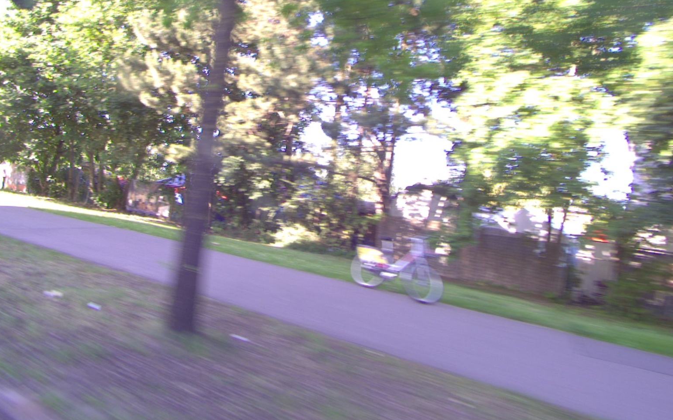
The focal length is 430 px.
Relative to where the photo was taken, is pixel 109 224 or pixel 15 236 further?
pixel 109 224

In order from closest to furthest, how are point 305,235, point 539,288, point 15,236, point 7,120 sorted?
1. point 15,236
2. point 539,288
3. point 305,235
4. point 7,120

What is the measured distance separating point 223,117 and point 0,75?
73.4 feet

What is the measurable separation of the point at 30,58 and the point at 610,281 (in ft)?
78.0

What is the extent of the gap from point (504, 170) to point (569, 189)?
1.53 m

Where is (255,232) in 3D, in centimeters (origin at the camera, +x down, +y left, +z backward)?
(95, 356, -1855)

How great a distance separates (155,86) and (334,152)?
24.7 ft

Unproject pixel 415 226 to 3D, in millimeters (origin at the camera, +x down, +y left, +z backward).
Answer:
(562, -2764, -15444)

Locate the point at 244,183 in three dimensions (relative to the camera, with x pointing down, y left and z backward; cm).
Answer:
(-114, 414, -1908)

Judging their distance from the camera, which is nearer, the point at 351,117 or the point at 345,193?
the point at 351,117

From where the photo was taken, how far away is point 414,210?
1861cm

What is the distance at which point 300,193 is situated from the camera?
16894 millimetres

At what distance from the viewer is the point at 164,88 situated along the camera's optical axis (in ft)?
52.5

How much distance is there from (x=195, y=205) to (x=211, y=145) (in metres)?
0.52

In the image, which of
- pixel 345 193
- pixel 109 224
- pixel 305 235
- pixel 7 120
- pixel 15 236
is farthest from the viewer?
pixel 7 120

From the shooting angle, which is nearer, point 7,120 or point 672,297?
point 672,297

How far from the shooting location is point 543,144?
392 inches

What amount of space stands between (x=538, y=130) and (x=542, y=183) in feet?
4.02

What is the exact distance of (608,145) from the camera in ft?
47.8

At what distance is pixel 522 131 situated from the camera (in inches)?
410

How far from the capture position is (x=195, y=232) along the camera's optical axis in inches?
144

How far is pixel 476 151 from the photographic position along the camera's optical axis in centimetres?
1181

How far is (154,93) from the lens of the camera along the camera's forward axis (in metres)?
15.6
